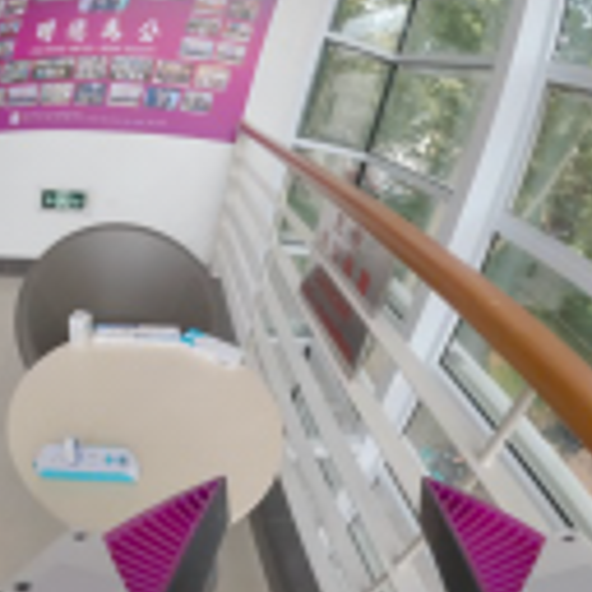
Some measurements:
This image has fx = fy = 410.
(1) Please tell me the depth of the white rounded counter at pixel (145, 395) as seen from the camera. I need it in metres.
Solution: 0.803 m.
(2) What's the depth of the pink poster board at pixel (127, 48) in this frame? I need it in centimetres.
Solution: About 197.2 cm.
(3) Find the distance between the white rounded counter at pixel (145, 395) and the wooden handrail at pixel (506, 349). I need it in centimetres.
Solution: Around 69.9 cm.
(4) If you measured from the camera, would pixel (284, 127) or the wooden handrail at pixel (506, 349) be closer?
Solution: The wooden handrail at pixel (506, 349), it seems.
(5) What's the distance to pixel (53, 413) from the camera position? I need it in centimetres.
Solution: It's roughly 67.8 cm from the lens.
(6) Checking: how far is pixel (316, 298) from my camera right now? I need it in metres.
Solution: 1.076 m from the camera.
